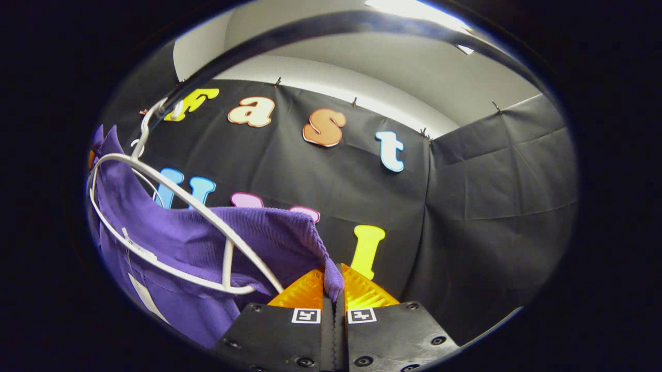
[INFO] the garment at pixel (217,232) camera depth (meters): 0.134
[INFO] which farther point (275,171) vs point (427,135): point (427,135)
[INFO] farther of point (374,306) and point (391,220): point (391,220)
[INFO] point (463,212) camera distance (meters): 0.642
[INFO] the garment at pixel (217,232) distance from point (441,114) (meters): 2.654
[INFO] farther of point (441,114) and point (359,132): point (441,114)
